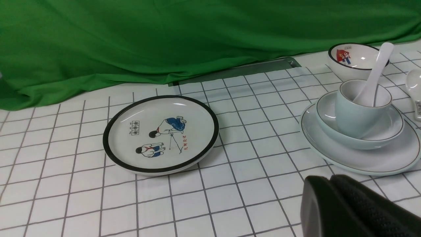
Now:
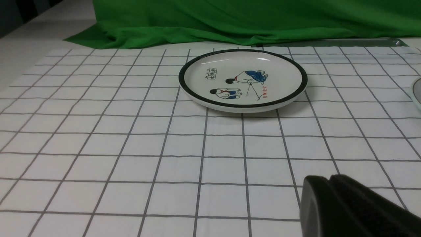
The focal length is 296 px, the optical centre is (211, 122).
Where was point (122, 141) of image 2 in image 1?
[60, 228]
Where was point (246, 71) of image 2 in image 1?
[166, 120]
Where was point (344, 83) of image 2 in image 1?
[250, 119]
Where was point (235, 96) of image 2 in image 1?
[159, 152]
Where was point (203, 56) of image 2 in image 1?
[123, 110]
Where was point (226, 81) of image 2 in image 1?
[149, 134]
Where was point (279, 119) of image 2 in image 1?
[199, 170]
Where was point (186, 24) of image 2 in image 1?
[101, 71]
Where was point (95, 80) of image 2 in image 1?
[18, 155]
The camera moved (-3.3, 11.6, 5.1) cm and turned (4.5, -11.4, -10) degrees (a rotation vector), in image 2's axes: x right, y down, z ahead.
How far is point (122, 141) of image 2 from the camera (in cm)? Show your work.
In image 1: (60, 228)
Lens distortion: small
With the camera's turn undone = (60, 228) rotated by (-4.5, 11.4, 10) degrees = (108, 223)
Disparity in y = 223 − 141 = 82 px
Pixels from centre = 223 − 122 = 101 px
Depth = (focal length × move down − pixels from centre × move ahead) / disparity = (296 × 11.6 − 101 × 5.1) / 82 = (3433.6 − 515.1) / 82 = 2918.5 / 82 = 35.6 cm
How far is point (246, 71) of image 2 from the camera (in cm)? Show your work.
In image 1: (166, 120)
Lens distortion: small
With the camera's turn undone = (166, 120) rotated by (-4.5, 11.4, 10) degrees = (224, 141)
Disparity in y = 141 − 71 = 70 px
Pixels from centre = 141 − 122 = 19 px
Depth = (focal length × move down − pixels from centre × move ahead) / disparity = (296 × 11.6 − 19 × 5.1) / 70 = (3433.6 − 96.9) / 70 = 3336.7 / 70 = 47.7 cm
